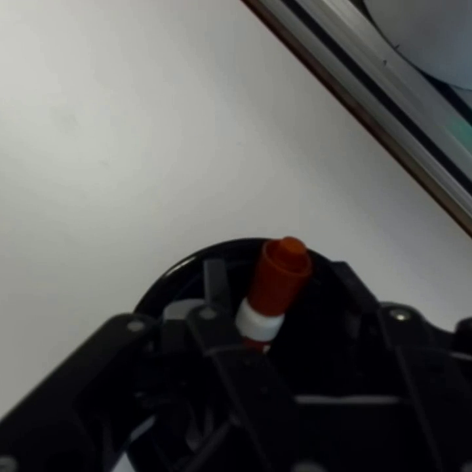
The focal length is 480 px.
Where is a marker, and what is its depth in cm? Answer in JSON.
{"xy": [278, 279], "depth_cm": 16.2}
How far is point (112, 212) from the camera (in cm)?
26.2
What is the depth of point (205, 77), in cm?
28.8
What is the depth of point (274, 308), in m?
0.171
